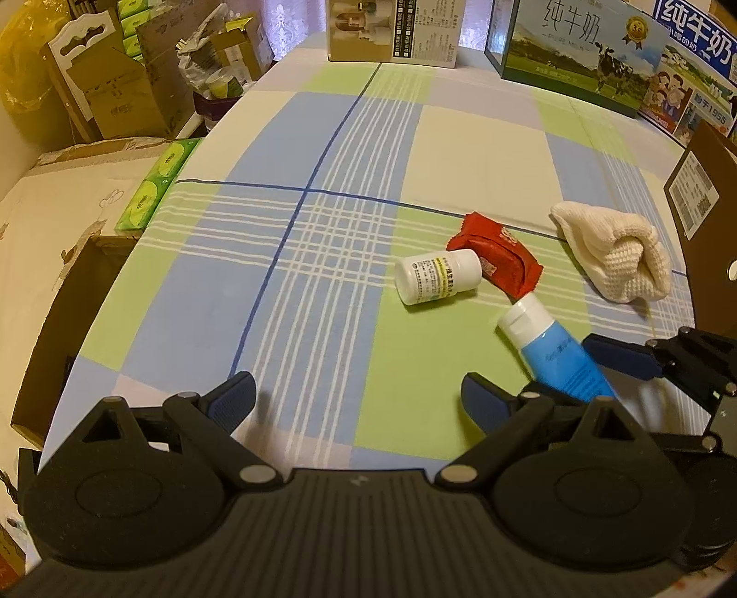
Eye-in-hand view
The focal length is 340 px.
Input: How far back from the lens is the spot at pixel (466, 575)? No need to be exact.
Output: about 0.04 meters
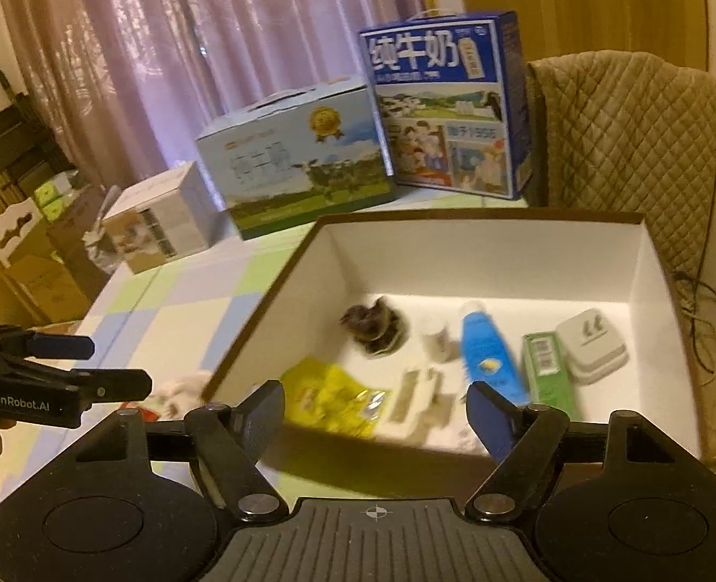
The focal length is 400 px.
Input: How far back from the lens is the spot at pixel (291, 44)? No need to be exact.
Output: about 1.31 meters
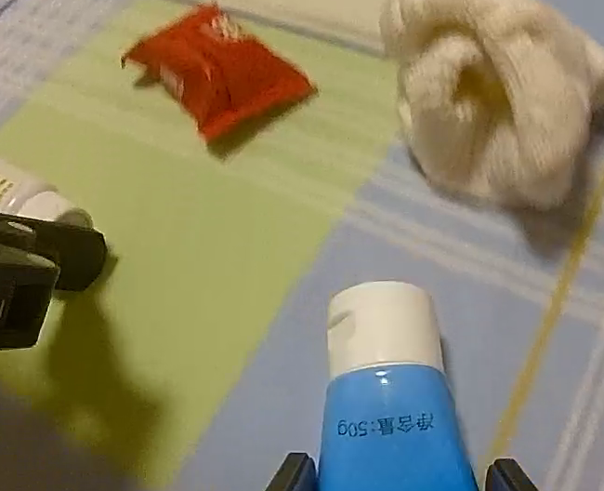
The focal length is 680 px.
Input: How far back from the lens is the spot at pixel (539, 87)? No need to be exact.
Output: about 0.17 meters
